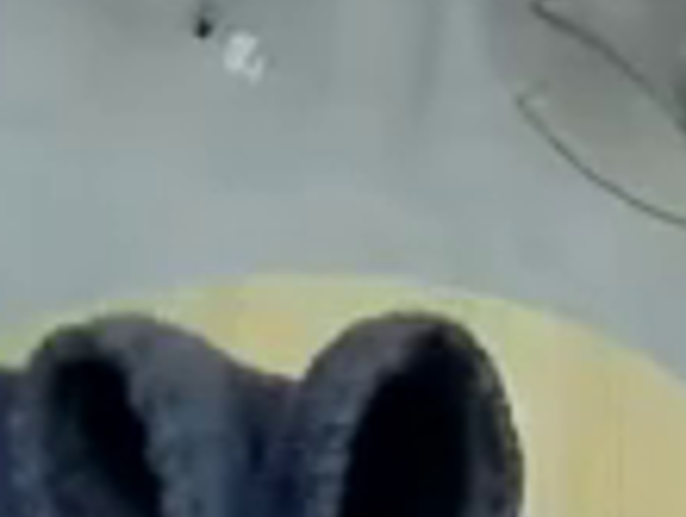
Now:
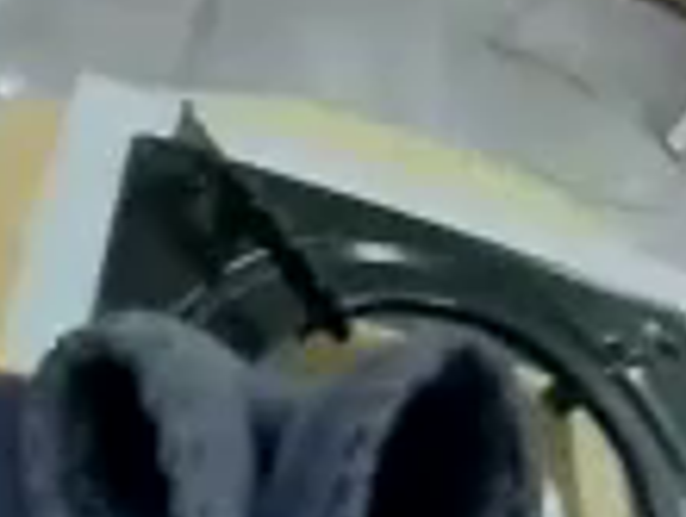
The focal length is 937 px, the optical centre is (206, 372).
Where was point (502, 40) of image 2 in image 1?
[548, 4]
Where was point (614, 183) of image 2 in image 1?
[638, 179]
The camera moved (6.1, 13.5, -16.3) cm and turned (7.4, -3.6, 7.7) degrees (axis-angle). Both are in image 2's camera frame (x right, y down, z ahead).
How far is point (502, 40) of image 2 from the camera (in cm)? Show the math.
In image 1: (548, 4)
Lens distortion: too large to triangulate
Estimated depth ≈ 209.1 cm
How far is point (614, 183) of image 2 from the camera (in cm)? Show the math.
In image 1: (638, 179)
Lens distortion: too large to triangulate
Estimated depth ≈ 191.3 cm
